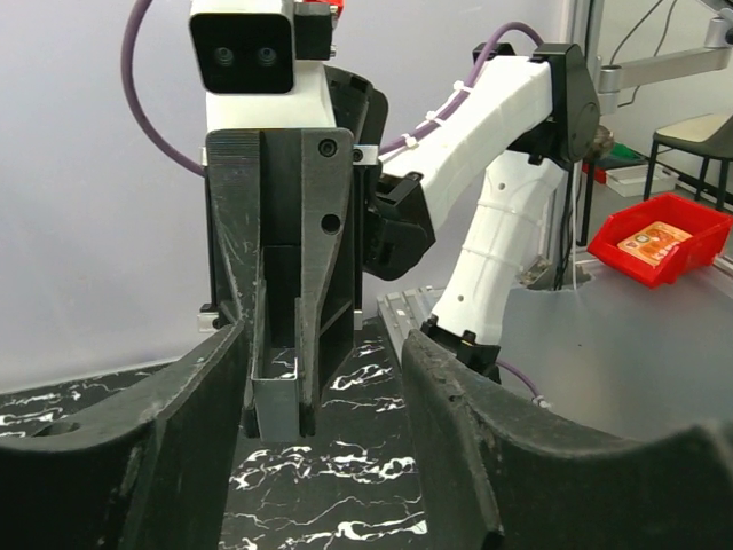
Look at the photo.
Question: Give me the range from the camera to pixel (669,351).
A. 59in
B. 27in
Answer: B

Question: Find how much deeper pixel (672,264) is than pixel (206,356) in this image.
A. 44in
B. 124in
C. 26in
D. 74in
Answer: C

Question: How far away does pixel (497,480) sit from the point where this was shot? Use inches. Round it.
Answer: 3in

Question: What's the distance from my viewpoint to pixel (343,124)?
A. 5in
B. 17in
C. 11in
D. 7in
Answer: C

Question: Looking at this photo, is pixel (156,354) farther from the camera than pixel (220,131)?
A. Yes
B. No
Answer: A

Question: How far are pixel (497,480) and pixel (672,264) from each other?
A. 33in
B. 18in
Answer: A

